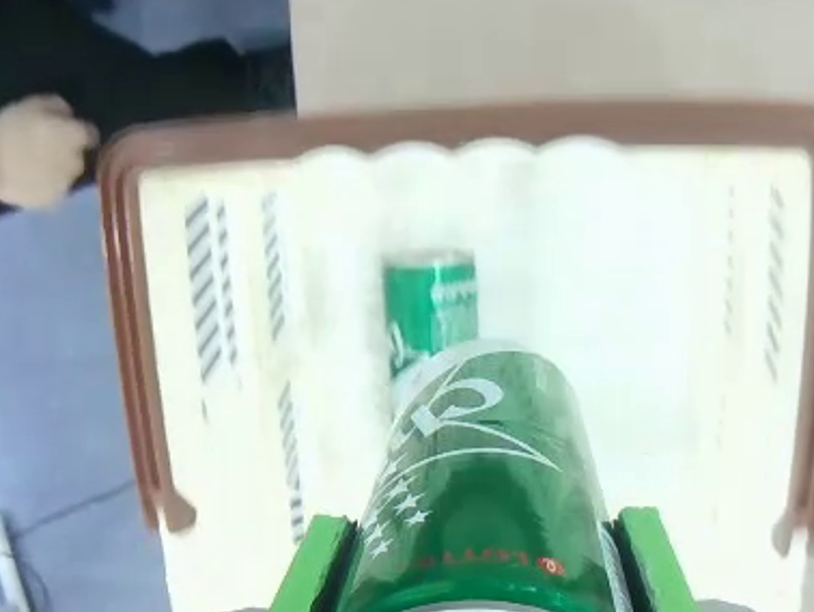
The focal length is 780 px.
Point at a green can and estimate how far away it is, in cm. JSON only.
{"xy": [431, 285], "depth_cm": 40.1}
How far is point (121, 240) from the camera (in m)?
0.264
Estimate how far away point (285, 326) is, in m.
0.425
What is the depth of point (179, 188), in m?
0.296
